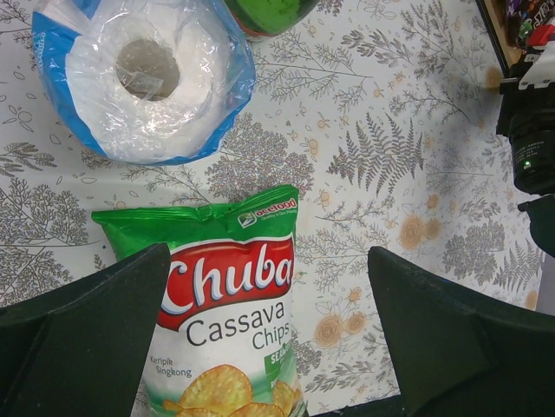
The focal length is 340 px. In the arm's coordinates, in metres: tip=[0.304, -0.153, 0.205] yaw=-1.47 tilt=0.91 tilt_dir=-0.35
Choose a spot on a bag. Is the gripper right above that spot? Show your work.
Bag: pixel (220, 360)
Where the gripper would land: (185, 221)
Offset right in the image ≈ 0.014 m
Offset up in the image ≈ -0.102 m
Image right, in the arm's axes = (cos(yaw), sin(yaw)) = (cos(-1.47), sin(-1.47)) = (0.101, -0.995)
Image up, in the arm's axes = (-sin(yaw), cos(yaw)) = (0.995, 0.101)
Move = offset right * image right + offset up * image up = 0.014 * (0.101, -0.995) + (-0.102) * (0.995, 0.101) = (-0.100, -0.024) m
Goal = tip + move = (0.304, -0.153) + (-0.100, -0.024) = (0.204, -0.177) m
Distance to move = sqrt((-0.100)^2 + (-0.024)^2) = 0.103 m
Lined up (within 0.02 m)? 0.103 >= 0.02, so no
